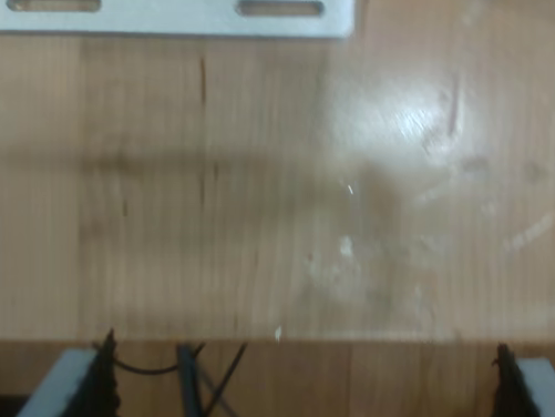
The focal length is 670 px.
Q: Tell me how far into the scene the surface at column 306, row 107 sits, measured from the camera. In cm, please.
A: 24.0 cm.
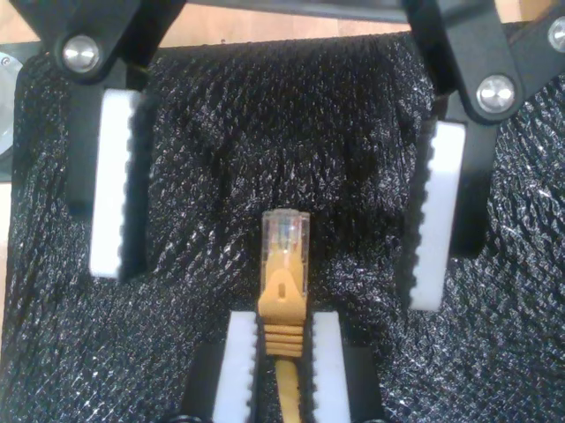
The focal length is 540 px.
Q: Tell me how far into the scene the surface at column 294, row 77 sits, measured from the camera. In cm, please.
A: 42.4 cm.
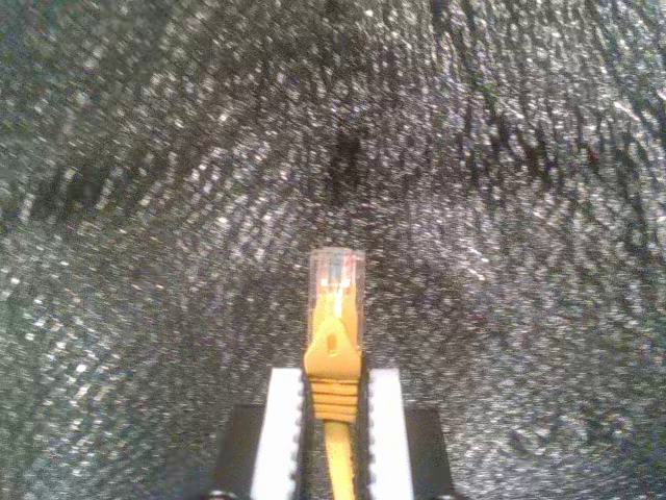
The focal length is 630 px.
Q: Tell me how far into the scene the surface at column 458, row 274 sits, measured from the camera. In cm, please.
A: 34.3 cm.
